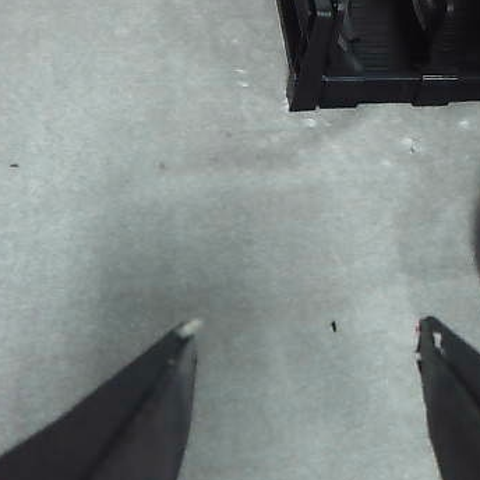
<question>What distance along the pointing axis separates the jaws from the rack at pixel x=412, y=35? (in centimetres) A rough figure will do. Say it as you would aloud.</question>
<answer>thirty-one centimetres</answer>
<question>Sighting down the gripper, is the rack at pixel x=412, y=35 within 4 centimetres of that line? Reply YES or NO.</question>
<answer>NO</answer>
